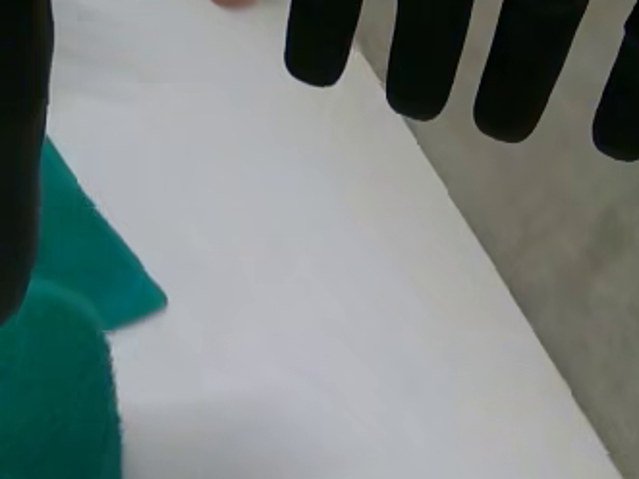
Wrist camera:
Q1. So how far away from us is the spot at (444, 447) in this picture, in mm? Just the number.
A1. 470

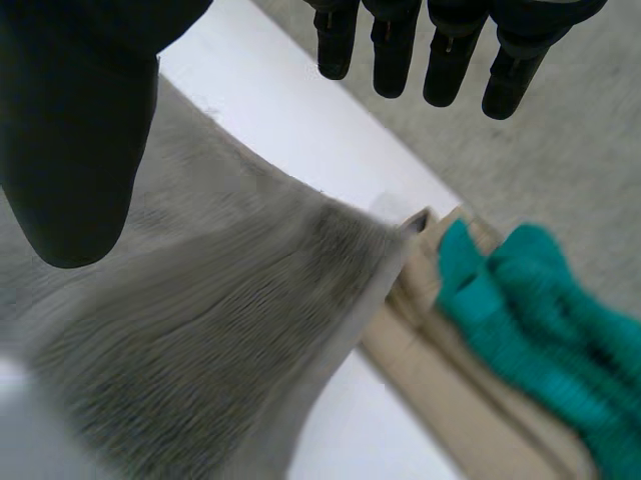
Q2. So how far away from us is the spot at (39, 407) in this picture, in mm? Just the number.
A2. 144

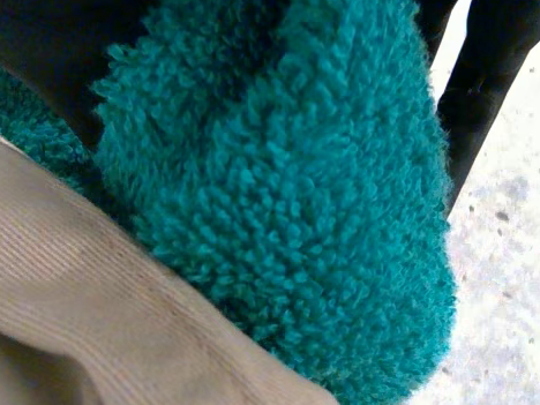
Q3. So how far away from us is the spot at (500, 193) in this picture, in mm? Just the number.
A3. 465

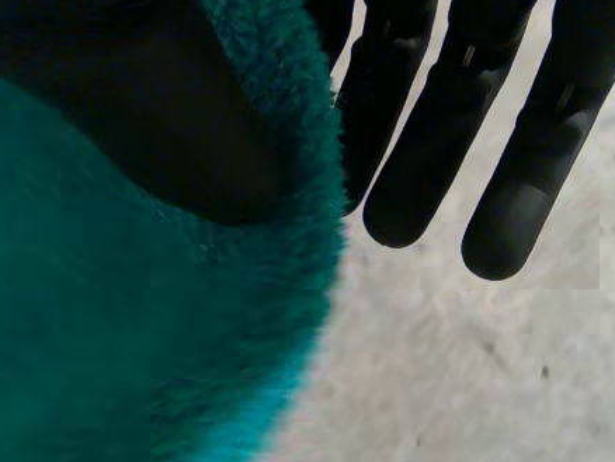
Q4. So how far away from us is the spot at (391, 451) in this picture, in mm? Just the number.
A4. 529

